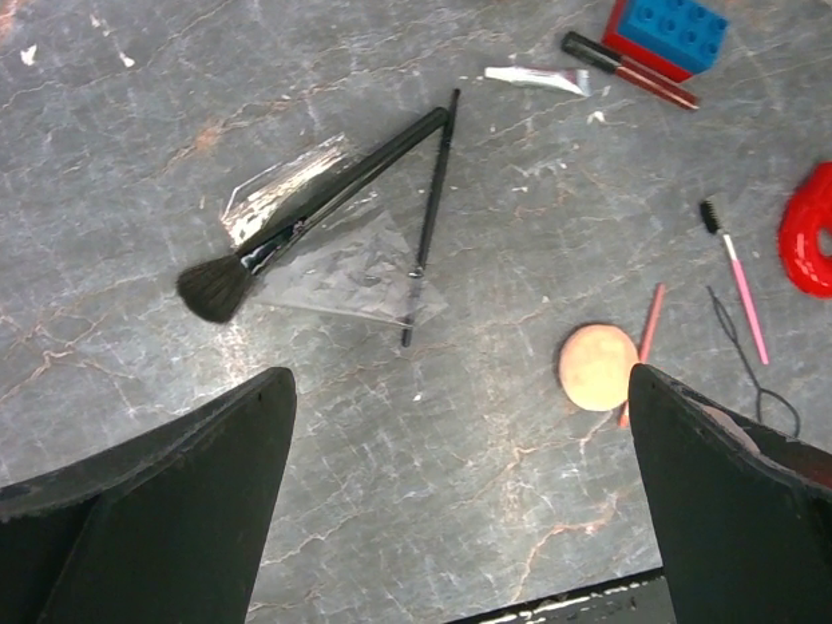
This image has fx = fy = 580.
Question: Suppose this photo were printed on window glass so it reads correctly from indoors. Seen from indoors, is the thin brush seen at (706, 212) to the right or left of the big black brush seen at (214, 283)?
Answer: right

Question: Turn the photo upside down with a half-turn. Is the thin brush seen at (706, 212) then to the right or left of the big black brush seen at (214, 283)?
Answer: left

